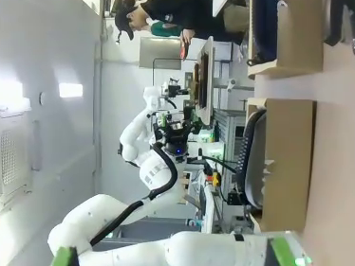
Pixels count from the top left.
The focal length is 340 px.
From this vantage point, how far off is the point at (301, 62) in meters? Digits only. 0.54
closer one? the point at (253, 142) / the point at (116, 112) point at (253, 142)
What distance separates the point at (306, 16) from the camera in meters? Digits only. 0.53
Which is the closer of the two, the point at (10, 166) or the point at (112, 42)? point at (10, 166)
